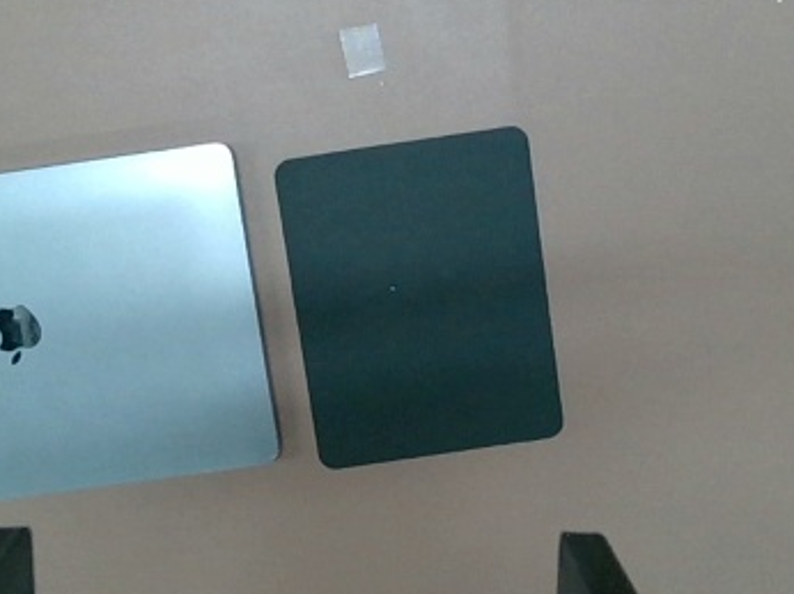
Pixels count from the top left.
What's the remaining forward stroke to the silver laptop?
0.403 metres
Is the silver laptop sitting left or right of the fingertips?
left
